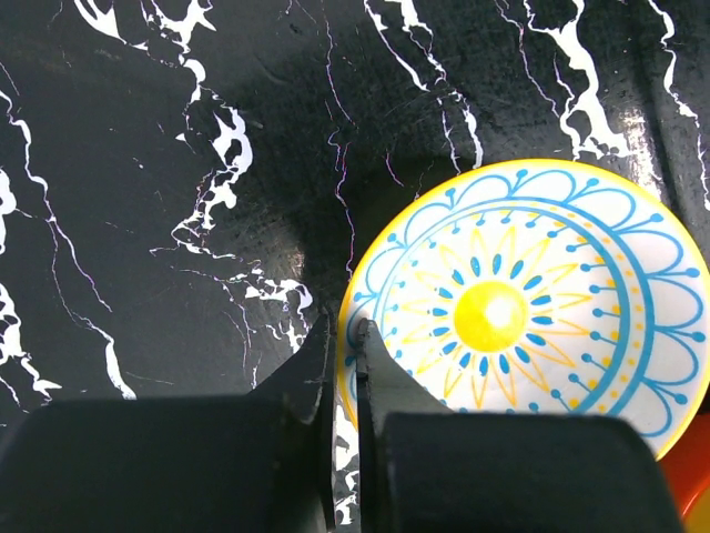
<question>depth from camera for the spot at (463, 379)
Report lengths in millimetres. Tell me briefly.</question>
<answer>191 mm or so.</answer>
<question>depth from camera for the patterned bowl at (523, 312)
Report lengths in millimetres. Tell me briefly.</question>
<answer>185 mm or so.</answer>
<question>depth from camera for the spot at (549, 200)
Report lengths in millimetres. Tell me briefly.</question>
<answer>147 mm or so.</answer>
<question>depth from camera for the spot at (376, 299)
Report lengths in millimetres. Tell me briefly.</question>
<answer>159 mm or so.</answer>
